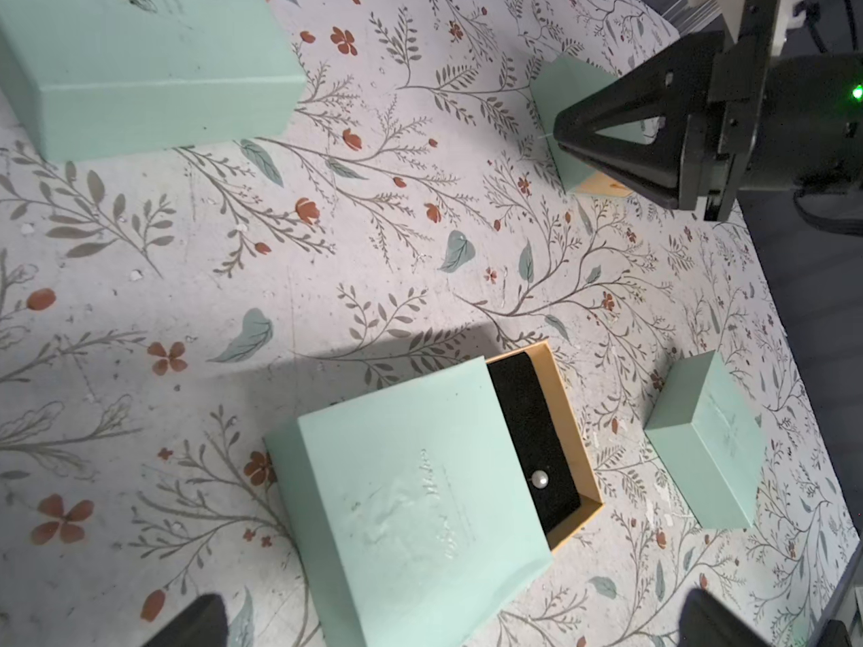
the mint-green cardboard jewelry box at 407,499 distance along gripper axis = 6.3 cm.
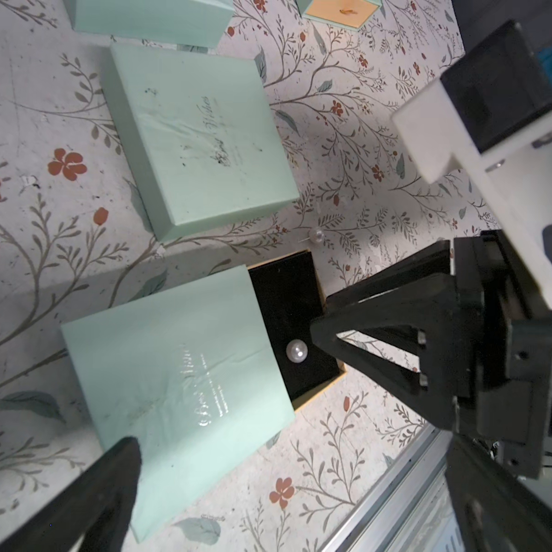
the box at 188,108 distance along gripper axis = 13.4 cm.
